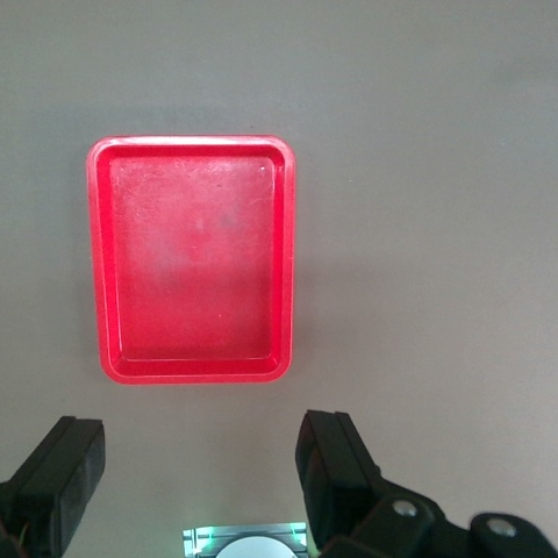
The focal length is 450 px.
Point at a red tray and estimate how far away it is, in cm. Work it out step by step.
Position in the image: (102, 292)
Endpoints: (190, 137), (190, 383)
Size in the image = 383 − 137 = 246 px
True size ≈ 32.9 cm
Distance = focal length × true size ÷ size in the image = 450 × 32.9 ÷ 246 = 60.2 cm
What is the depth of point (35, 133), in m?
0.581
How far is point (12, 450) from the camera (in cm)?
67.5
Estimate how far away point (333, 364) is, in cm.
65.9
